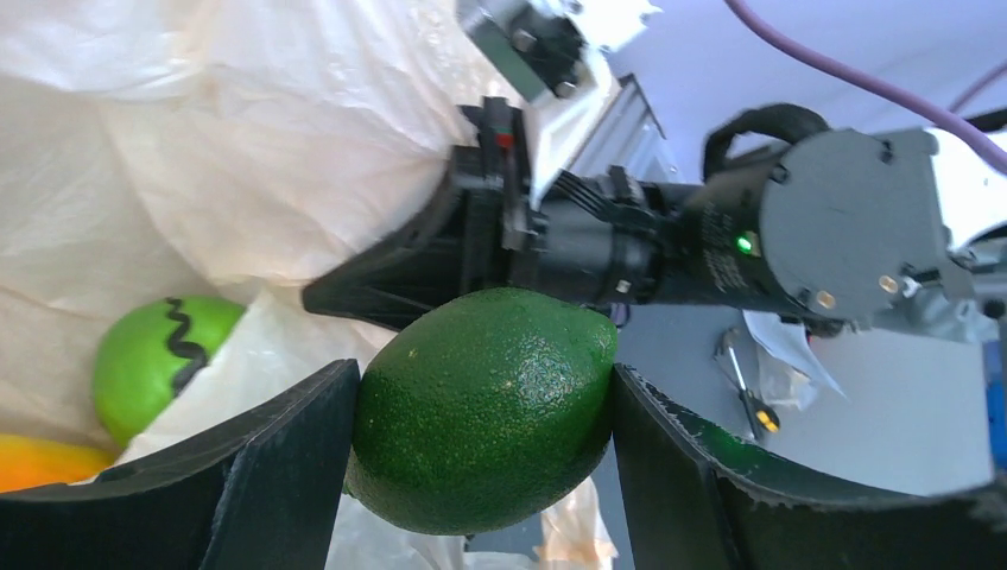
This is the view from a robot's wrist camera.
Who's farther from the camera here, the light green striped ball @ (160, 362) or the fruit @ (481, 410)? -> The light green striped ball is farther.
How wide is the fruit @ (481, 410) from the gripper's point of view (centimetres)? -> About 6.6cm.
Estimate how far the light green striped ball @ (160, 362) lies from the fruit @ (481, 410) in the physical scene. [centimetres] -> Straight line: 18.5cm.
